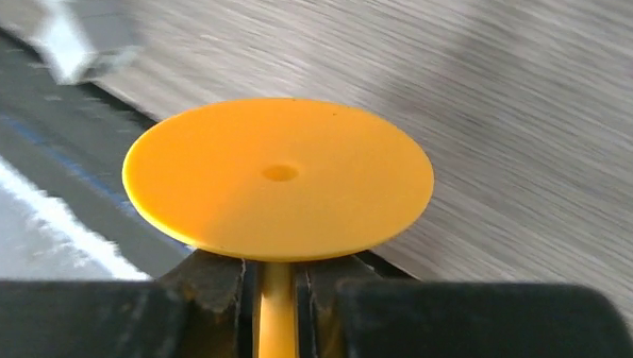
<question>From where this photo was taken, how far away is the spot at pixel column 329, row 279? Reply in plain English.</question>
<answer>The spot at pixel column 329, row 279 lies at roughly 8.0 cm from the camera.</answer>
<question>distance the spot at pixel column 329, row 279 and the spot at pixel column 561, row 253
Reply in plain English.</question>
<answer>Measured in 3D, the distance from the spot at pixel column 329, row 279 to the spot at pixel column 561, row 253 is 12.8 cm.</answer>
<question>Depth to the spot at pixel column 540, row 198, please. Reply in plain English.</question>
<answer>The camera's distance to the spot at pixel column 540, row 198 comes out to 17.0 cm.</answer>
